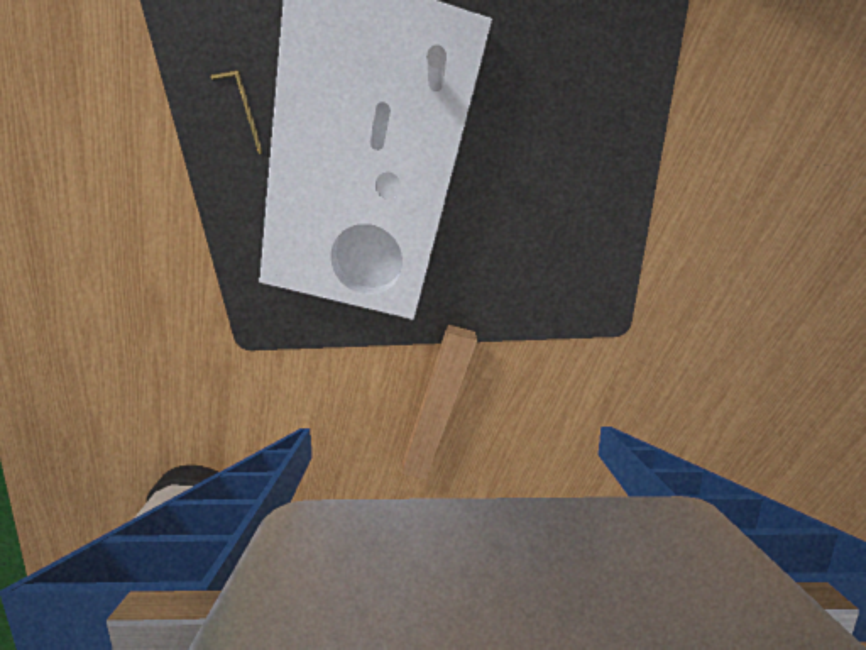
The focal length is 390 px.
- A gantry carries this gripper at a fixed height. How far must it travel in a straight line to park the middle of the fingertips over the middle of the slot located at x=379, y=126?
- 11.3 centimetres
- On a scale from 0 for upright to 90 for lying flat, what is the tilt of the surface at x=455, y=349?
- 89 deg
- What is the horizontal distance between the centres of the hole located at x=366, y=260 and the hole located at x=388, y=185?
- 5.6 centimetres
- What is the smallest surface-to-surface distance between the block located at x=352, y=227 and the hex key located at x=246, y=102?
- 1.2 centimetres
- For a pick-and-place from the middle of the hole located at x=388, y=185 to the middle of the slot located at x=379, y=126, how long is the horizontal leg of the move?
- 3.7 centimetres
